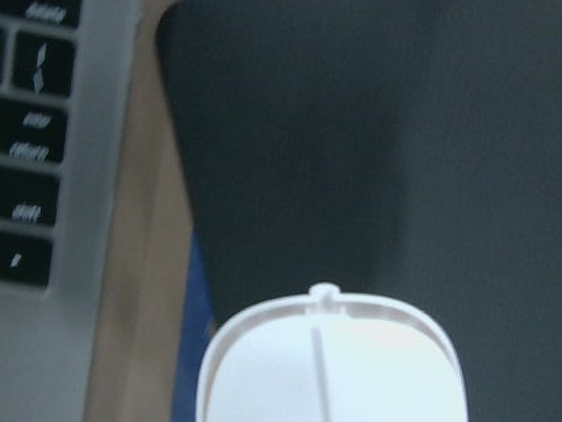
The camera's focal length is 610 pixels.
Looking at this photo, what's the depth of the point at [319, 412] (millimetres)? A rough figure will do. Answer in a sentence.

The z-distance from the camera to the point at [319, 412] is 94 millimetres.

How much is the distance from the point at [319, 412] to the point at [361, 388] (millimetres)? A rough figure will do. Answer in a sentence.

The point at [319, 412] and the point at [361, 388] sit about 7 millimetres from each other.

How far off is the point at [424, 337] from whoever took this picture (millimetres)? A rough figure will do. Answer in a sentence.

Measured from the camera, the point at [424, 337] is 100 millimetres away.

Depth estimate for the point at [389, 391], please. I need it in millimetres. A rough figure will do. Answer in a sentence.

The distance from the camera to the point at [389, 391] is 95 millimetres.

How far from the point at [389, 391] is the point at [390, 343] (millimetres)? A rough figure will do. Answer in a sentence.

The real-world distance between the point at [390, 343] and the point at [389, 391] is approximately 7 millimetres.

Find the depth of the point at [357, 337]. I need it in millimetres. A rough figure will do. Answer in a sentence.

From the viewpoint of this photo, the point at [357, 337] is 99 millimetres away.

